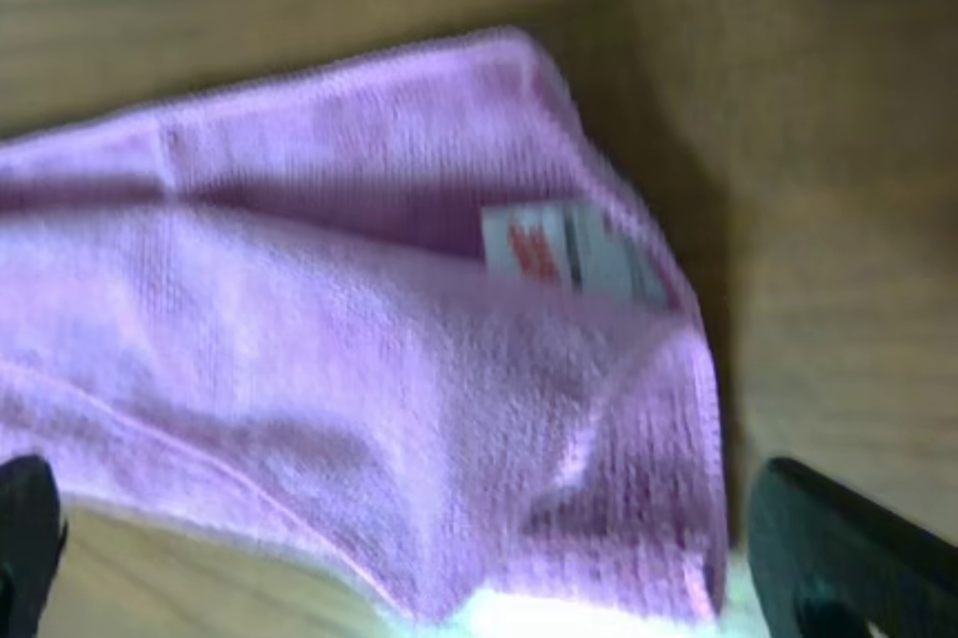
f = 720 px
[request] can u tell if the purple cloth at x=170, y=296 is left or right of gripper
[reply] left
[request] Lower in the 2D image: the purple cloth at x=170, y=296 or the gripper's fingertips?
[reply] the gripper's fingertips
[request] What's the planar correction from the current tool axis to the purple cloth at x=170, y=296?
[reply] left by 6.5 centimeters; down by 2.8 centimeters
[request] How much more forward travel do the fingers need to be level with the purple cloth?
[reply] about 11.0 centimeters
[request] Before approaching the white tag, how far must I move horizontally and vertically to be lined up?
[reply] right by 3.5 centimeters; up by 0.7 centimeters
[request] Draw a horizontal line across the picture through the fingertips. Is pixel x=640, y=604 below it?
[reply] yes
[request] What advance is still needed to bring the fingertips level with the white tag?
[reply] about 7.1 centimeters
